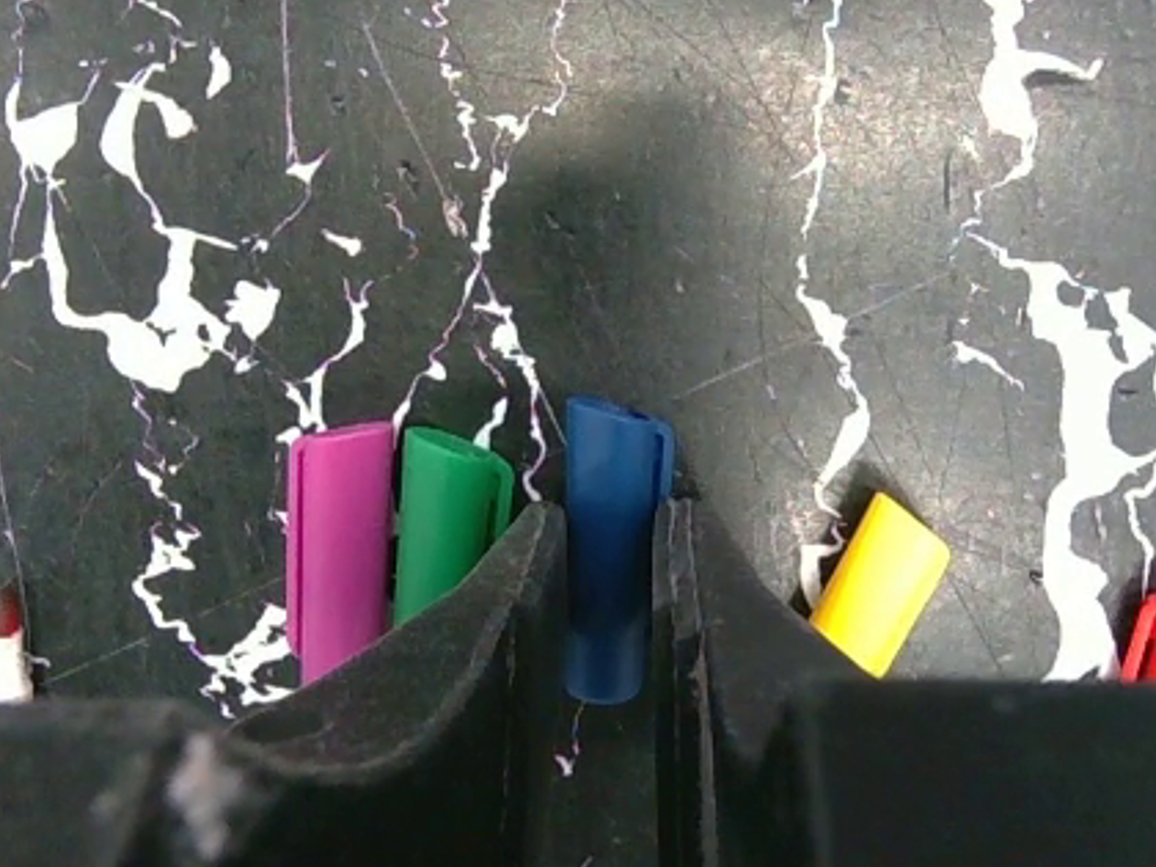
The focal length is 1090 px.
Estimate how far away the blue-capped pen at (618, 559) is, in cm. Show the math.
True span ≈ 4.1 cm
Opposite edges: (617, 703), (620, 408)
Span in pixels = √((620 - 617)² + (703 - 408)²) = 295 px
Depth = focal length × true span / span in pixels = 1090 × 4.1 / 295 = 15.1 cm
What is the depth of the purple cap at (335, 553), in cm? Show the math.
True span ≈ 1.4 cm
Opposite edges: (287, 553), (389, 553)
Span in pixels = 389 - 287 = 102 px
Depth = focal length × true span / span in pixels = 1090 × 1.4 / 102 = 15.0 cm
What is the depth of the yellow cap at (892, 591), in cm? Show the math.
True span ≈ 1.2 cm
Opposite edges: (841, 564), (921, 607)
Span in pixels = √((921 - 841)² + (607 - 564)²) = 91 px
Depth = focal length × true span / span in pixels = 1090 × 1.2 / 91 = 14.4 cm
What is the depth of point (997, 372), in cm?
15.0
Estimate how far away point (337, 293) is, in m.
0.14
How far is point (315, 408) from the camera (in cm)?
14.8
